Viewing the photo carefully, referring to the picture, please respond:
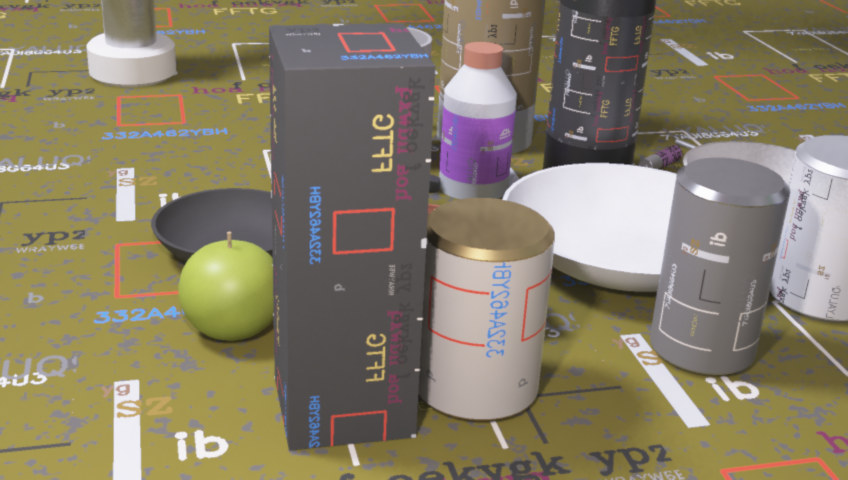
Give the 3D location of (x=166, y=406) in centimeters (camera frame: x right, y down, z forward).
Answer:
(-14.6, 9.5, 62.8)

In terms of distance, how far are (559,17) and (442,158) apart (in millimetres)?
147

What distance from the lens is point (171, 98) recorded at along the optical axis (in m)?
1.08

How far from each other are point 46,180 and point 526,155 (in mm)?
409

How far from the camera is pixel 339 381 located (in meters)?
0.58

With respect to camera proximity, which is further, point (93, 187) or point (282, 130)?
point (93, 187)

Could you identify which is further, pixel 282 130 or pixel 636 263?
pixel 636 263

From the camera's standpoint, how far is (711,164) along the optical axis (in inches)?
26.30

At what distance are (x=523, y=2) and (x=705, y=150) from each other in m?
0.20

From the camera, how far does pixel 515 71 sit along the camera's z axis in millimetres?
956

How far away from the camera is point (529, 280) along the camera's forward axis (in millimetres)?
591

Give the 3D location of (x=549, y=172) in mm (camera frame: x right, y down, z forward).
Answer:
(98, -53, 862)

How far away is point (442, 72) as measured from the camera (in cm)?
98.6

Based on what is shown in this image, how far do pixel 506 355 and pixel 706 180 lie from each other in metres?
0.16

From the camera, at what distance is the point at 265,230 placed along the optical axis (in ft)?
2.69

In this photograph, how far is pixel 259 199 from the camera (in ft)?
2.74

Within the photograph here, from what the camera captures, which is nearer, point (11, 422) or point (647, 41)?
point (11, 422)
